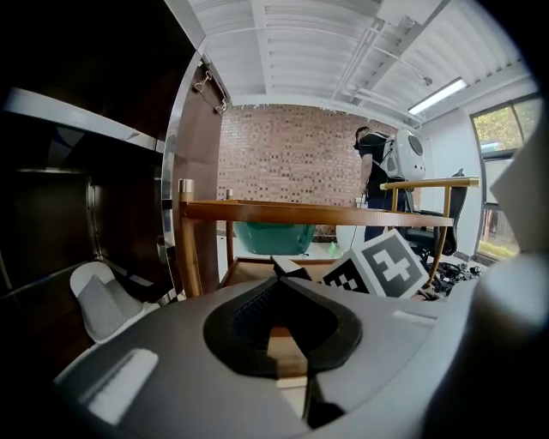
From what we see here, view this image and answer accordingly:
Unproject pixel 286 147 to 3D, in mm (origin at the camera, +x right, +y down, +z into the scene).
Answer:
(182, -1176, 2045)

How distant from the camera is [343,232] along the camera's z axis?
1.782 m

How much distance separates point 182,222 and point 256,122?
8.182 ft

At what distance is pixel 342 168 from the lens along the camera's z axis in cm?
205.5

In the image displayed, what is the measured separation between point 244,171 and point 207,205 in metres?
2.142

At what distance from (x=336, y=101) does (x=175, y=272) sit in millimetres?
3142

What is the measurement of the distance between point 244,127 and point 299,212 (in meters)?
2.499

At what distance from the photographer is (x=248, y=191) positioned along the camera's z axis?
2.155m

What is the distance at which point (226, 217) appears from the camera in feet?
0.534

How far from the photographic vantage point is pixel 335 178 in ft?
6.843

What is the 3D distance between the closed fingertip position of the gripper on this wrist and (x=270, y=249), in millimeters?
1550

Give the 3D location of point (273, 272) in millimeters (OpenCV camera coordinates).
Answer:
(-7, 191, 420)

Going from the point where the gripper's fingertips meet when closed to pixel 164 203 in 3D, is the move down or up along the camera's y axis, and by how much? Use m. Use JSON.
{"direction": "up", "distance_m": 0.075}

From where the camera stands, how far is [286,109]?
195.1 centimetres

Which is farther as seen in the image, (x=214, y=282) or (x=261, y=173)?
(x=261, y=173)

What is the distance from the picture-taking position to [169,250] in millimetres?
197

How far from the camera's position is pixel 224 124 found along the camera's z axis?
6.599ft

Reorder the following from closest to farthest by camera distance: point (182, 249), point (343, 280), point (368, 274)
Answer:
point (368, 274), point (343, 280), point (182, 249)

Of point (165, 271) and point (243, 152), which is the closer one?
point (165, 271)

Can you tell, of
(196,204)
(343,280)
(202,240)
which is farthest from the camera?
(202,240)

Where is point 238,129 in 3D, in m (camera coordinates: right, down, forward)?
(-0.651, -1.562, 2.020)

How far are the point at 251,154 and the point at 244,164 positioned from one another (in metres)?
0.200

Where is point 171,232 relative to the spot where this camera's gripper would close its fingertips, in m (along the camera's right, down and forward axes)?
(-0.199, -0.023, 0.092)

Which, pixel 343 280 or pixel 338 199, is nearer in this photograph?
pixel 343 280

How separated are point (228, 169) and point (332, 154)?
1.827m

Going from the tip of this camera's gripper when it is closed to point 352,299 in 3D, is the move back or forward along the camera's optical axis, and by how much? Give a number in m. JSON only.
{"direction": "back", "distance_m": 0.047}

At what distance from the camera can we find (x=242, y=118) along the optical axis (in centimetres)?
199.3
